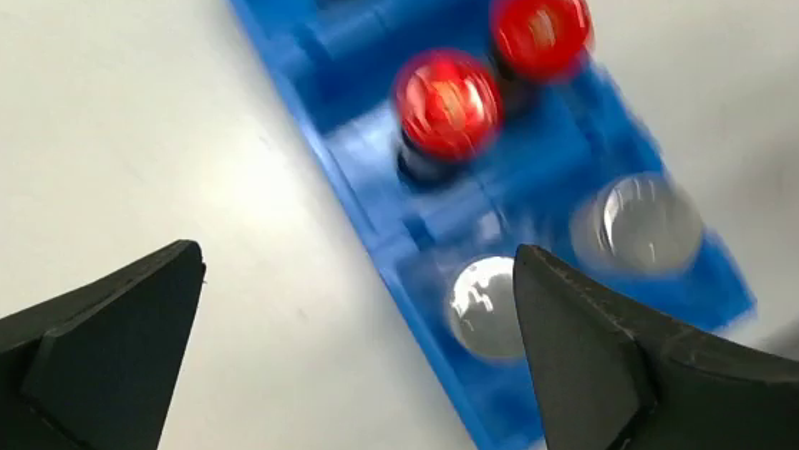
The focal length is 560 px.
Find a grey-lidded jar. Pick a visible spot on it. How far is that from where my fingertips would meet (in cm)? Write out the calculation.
Where the fingertips would meet: at (354, 256), depth: about 14.9 cm
Grey-lidded jar: at (640, 227), depth: about 33.3 cm
Ahead = object depth - fingertip depth = 33.3 - 14.9 = 18.4 cm
Right of the fingertips: about 16.4 cm
Down from the fingertips: about 0.4 cm
Distance = sqrt(ahead^2 + right^2 + down^2) = sqrt(18.4^2 + 16.4^2 + 0.4^2) = 24.7 cm
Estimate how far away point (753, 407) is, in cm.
5.4
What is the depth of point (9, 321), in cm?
9.2
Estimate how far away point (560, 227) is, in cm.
48.2
